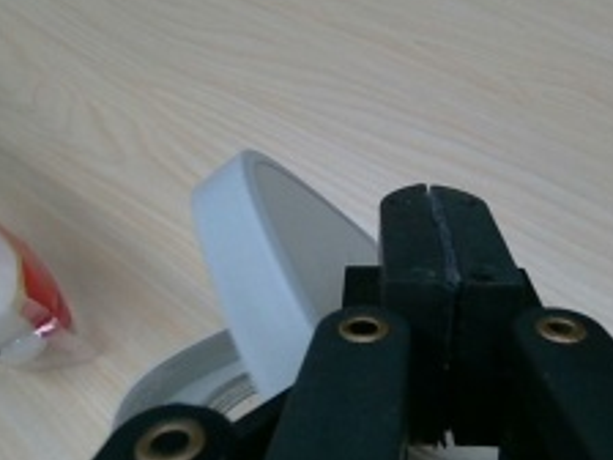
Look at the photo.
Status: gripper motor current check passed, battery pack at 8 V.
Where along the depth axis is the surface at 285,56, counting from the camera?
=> 41.0 centimetres
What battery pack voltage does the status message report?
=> The status message reports a battery pack voltage of 8 V.
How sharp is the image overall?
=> The image is rather soft and slightly blurry, with little fine detail.
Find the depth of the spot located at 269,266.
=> 10.5 centimetres
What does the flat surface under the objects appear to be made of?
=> Light wood or wood-look laminate
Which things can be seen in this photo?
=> Black gripper, pale grey round lid-like piece, grey round object beneath it, red and white item in clear plastic, tabletop
